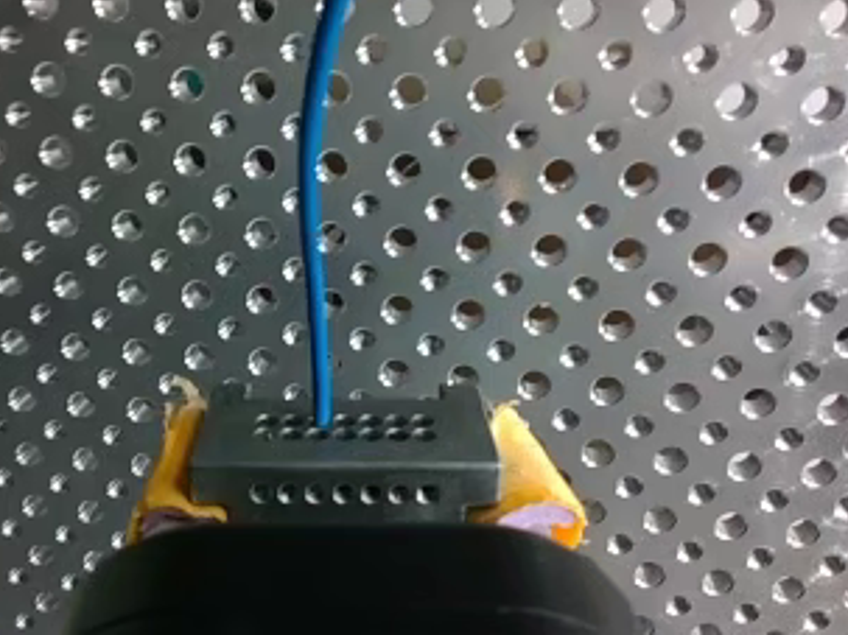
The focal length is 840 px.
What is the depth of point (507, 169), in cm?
22.2
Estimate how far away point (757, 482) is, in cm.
24.2
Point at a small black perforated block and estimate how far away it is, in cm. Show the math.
Pixel: (404, 465)
Endpoints: (194, 454), (496, 454)
Size in the image = 496 - 194 = 302 px
Physical size ≈ 4.3 cm
Distance = focal length · physical size / size in the image = 840 · 4.3 / 302 = 12.0 cm
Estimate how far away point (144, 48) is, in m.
0.23
